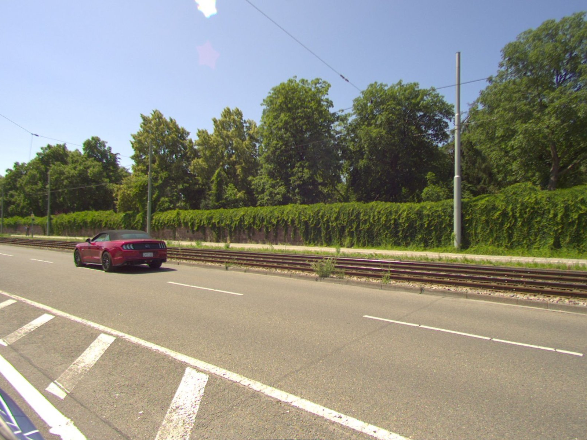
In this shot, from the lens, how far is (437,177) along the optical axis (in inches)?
1209

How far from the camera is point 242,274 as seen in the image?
1184cm

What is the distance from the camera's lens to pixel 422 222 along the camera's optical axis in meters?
20.8

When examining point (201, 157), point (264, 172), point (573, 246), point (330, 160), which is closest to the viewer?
point (573, 246)

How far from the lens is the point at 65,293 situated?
26.5 ft

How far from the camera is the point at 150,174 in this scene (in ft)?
130

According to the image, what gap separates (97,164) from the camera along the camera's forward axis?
63691mm

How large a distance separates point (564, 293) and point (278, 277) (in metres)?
7.24

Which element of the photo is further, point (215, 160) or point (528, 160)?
point (215, 160)

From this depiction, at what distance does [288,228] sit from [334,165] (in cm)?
634

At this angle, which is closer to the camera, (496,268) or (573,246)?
(496,268)

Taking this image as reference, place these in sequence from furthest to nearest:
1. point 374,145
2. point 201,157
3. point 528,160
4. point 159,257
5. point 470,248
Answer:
point 201,157
point 374,145
point 528,160
point 470,248
point 159,257

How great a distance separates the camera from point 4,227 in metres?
76.9

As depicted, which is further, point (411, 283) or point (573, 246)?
point (573, 246)

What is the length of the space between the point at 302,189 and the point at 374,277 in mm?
19160

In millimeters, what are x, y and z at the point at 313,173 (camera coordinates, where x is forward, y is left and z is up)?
(29224, -1617, 3601)

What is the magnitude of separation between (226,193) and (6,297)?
1210 inches

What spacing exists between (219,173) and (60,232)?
35.8 meters

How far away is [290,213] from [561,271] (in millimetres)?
17567

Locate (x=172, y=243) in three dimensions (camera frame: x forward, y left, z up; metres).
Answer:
(11.48, 3.81, -0.72)

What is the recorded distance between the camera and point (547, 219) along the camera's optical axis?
17.1 meters

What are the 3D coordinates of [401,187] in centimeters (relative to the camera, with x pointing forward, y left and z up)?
(3422, -1008, 296)

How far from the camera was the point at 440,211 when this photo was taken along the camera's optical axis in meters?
20.2
